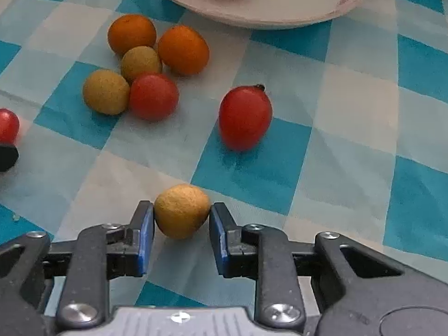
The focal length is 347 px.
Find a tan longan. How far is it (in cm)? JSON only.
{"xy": [182, 209], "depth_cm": 13.6}
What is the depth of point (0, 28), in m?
0.271
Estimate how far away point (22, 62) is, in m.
0.246
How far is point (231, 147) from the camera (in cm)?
18.7
